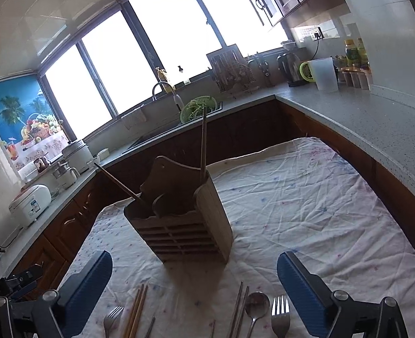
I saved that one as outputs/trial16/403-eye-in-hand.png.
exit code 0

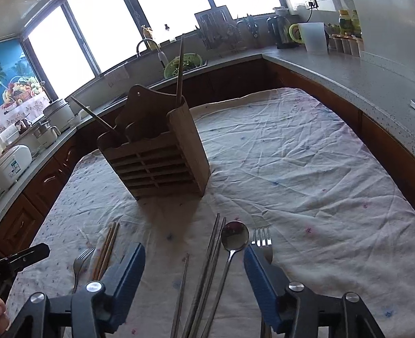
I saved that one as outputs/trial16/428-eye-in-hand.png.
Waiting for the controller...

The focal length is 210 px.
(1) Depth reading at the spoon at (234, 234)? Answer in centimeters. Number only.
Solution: 22.9
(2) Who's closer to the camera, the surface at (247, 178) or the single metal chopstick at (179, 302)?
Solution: single metal chopstick at (179, 302)
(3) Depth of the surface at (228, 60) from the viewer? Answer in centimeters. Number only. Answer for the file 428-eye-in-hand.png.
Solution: 113.1
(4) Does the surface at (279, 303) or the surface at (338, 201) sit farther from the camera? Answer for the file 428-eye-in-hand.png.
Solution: surface at (338, 201)
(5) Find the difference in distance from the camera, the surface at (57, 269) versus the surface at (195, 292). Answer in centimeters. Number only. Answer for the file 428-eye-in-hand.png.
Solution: 8.2
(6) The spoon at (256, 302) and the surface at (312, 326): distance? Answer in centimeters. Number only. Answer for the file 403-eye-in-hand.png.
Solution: 19.3
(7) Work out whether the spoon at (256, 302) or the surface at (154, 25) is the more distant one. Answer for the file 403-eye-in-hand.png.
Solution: surface at (154, 25)
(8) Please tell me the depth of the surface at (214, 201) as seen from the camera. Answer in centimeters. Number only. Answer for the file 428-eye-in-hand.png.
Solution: 30.3
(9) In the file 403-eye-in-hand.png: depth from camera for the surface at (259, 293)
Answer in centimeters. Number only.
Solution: 22.8
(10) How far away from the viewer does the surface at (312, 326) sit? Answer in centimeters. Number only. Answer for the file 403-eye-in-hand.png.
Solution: 5.9
